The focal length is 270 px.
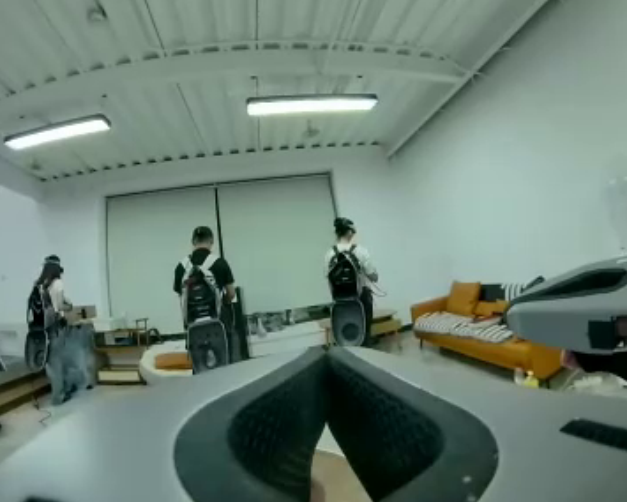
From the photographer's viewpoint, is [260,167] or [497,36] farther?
[260,167]

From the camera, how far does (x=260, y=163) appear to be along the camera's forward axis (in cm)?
385.4

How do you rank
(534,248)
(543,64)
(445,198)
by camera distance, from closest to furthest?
(543,64)
(534,248)
(445,198)

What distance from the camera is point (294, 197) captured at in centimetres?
415.3

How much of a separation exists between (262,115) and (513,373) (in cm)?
360.8

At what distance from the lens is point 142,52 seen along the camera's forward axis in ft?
5.14

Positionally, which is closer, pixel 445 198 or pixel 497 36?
pixel 497 36

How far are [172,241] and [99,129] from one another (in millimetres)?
2115

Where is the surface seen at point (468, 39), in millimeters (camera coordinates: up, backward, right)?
(2017, -1870, 1514)

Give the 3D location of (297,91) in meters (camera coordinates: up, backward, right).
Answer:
(1.680, -2.495, -0.175)

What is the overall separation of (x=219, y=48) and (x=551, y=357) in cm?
348.1

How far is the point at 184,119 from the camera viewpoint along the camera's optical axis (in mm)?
2645

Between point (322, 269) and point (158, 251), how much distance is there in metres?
2.53

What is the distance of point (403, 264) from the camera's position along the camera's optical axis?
13.303 feet

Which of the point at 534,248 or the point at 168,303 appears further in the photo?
the point at 168,303

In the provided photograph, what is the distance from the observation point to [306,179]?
13.810 ft

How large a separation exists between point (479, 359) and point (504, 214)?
1450 millimetres

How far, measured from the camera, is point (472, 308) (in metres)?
2.60

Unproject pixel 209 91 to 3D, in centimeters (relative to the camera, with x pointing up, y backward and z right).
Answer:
(156.4, -225.7, -104.8)

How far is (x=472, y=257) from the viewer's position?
289.1cm

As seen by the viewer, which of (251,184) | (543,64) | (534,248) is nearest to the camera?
(543,64)

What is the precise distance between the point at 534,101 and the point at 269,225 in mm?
3640

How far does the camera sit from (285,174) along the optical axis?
12.961 ft
